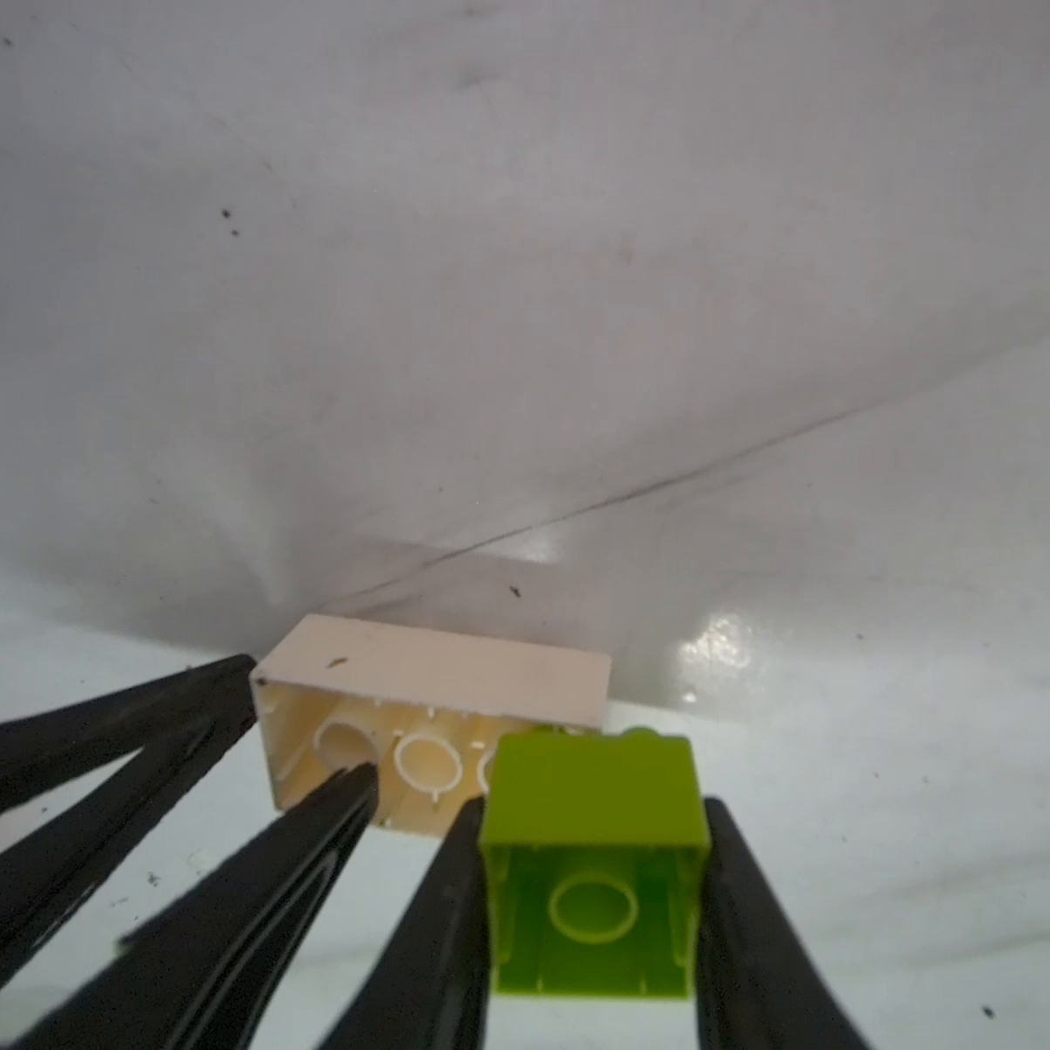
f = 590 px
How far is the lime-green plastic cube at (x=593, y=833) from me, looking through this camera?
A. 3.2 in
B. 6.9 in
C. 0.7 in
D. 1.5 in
A. 3.2 in

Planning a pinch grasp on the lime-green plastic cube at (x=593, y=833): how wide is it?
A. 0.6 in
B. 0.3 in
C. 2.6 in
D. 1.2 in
D. 1.2 in

